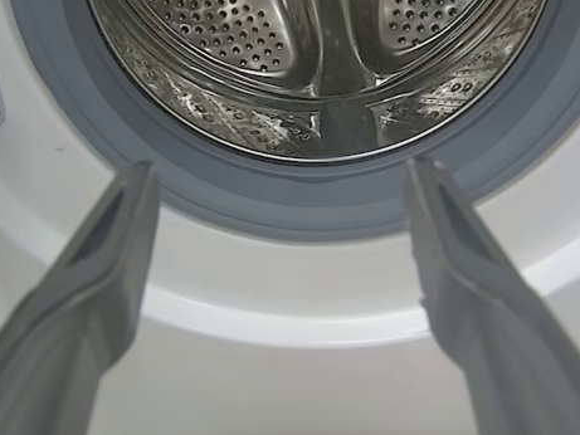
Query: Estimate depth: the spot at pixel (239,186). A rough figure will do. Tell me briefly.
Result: 16 inches.
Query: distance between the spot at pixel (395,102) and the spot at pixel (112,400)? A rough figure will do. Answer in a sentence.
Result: My estimate is 17 inches.
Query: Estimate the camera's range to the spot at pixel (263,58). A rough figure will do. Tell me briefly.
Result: Around 30 inches.
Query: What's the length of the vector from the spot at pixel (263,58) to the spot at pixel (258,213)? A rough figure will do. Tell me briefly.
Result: 16 inches or so.
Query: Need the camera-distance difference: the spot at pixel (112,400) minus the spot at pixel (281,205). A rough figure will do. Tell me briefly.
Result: by 4 inches
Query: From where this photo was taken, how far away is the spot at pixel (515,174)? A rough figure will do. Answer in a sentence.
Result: The depth is 15 inches.
